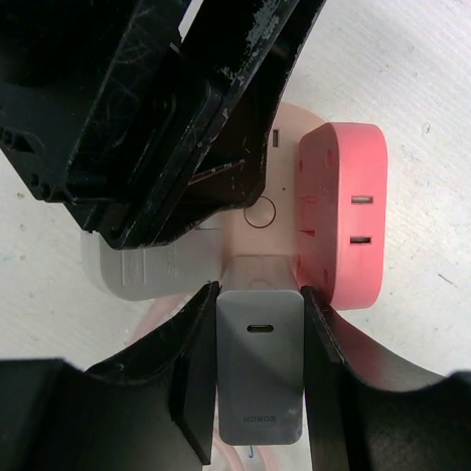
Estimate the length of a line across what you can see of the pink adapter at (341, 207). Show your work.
True span: about 6.2 cm
Endpoints: (341, 123), (341, 309)
Span in the image = 309 - 123 = 186 px
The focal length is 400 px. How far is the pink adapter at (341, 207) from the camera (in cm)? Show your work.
Distance from the camera = focal length * true span / span in the image = 400 * 6.2 / 186 = 13.3 cm
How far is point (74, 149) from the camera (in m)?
0.082
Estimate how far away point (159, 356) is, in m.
0.081
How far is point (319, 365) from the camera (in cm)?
9.8
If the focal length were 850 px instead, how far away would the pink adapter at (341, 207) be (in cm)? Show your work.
Distance from the camera = focal length * true span / span in the image = 850 * 6.2 / 186 = 28.3 cm
